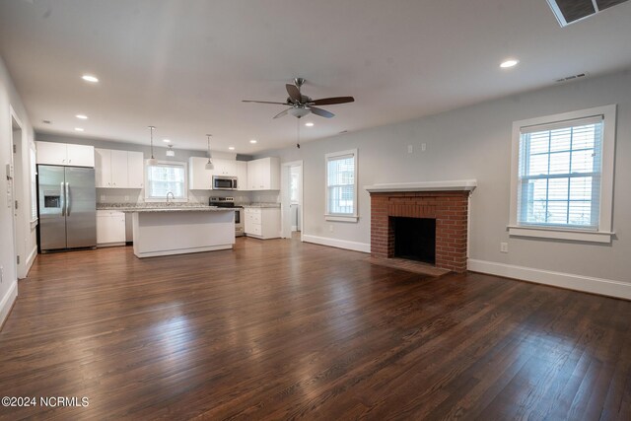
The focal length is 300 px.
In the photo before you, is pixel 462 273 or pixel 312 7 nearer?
pixel 312 7

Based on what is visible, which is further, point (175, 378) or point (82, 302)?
point (82, 302)

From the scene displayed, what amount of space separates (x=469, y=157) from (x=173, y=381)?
4.57m

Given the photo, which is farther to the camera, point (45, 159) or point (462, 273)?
point (45, 159)

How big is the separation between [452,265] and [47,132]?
27.3 feet

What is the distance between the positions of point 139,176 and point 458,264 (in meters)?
7.32

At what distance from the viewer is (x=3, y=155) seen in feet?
9.55

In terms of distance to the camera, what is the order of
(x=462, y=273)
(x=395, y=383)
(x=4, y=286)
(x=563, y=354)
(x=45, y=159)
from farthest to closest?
(x=45, y=159) > (x=462, y=273) > (x=4, y=286) > (x=563, y=354) > (x=395, y=383)

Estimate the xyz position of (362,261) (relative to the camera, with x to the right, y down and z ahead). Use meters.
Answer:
(0.81, 0.89, 5.21)

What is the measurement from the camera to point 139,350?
2.18 metres

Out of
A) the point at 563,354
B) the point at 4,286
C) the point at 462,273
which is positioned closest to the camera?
the point at 563,354

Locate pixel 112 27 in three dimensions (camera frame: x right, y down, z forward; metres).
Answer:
(-1.62, -1.46, 2.40)

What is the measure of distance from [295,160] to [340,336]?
5905 millimetres

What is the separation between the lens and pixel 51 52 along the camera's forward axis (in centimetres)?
282

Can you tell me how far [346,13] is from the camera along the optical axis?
7.39 feet

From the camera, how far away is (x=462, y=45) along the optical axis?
2.71 m

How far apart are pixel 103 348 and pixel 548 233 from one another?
15.8ft

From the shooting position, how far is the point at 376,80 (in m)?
3.50

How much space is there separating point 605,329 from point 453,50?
2769mm

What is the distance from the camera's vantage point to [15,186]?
4059 millimetres

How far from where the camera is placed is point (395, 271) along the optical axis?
4500mm

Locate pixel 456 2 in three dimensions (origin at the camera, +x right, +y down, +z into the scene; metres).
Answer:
(1.00, -1.46, 2.12)

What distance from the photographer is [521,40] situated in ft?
8.60
